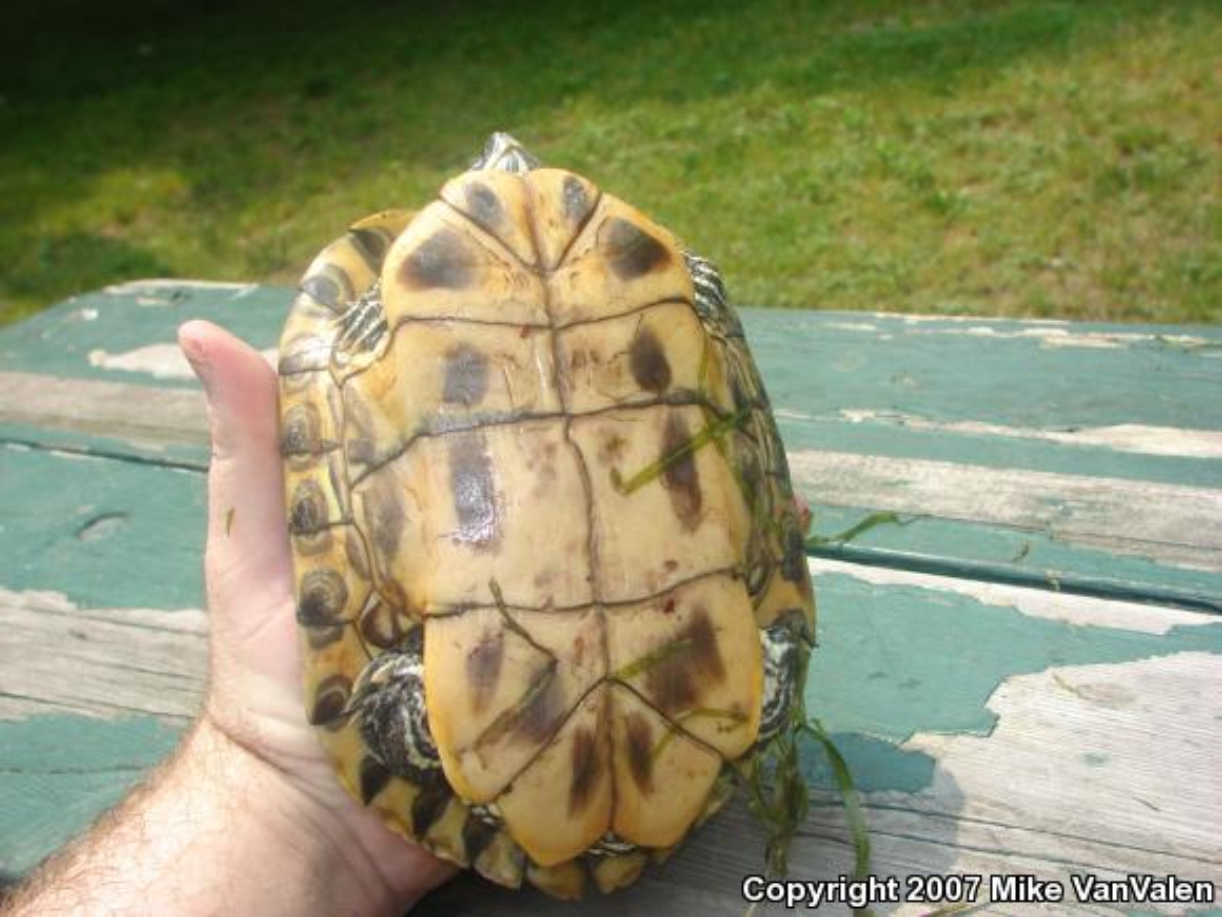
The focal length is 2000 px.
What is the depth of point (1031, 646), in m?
0.687
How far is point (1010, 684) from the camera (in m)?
0.670
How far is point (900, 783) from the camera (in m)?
0.633
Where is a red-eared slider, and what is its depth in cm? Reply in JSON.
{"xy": [534, 528], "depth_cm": 55.3}
